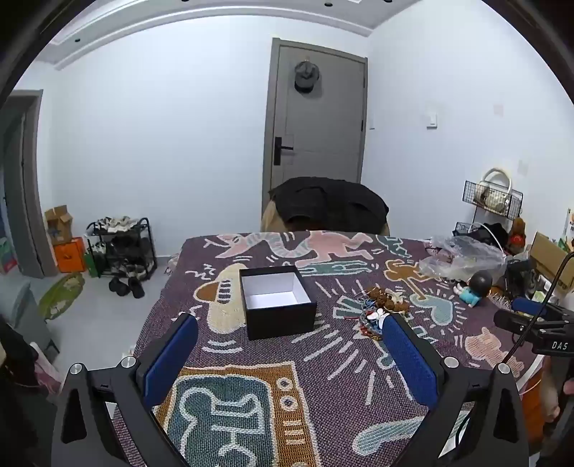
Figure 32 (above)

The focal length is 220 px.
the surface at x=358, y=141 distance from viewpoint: 173.5 centimeters.
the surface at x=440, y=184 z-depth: 98.7 centimeters.
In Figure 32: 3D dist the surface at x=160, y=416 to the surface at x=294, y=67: 205.9 centimeters.
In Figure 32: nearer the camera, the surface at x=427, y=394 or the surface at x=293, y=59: The surface at x=427, y=394.
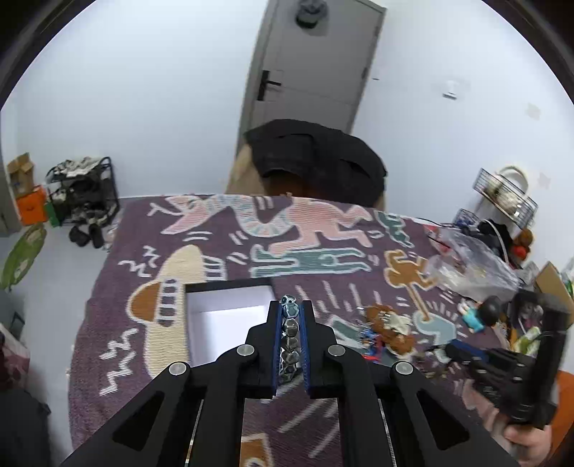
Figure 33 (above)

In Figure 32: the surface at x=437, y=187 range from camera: 102.0 centimeters.
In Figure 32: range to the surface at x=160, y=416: 16.4 centimeters.
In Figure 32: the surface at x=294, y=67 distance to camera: 134.8 centimeters.
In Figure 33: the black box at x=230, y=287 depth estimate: 24.6 centimeters.
